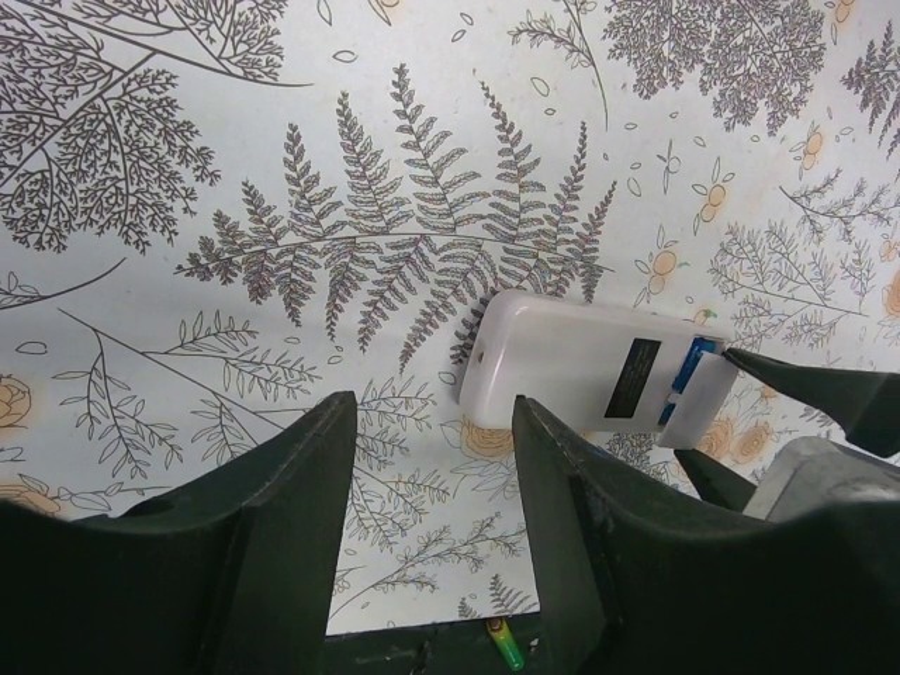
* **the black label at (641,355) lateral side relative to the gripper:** right
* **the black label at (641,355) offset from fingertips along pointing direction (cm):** 6
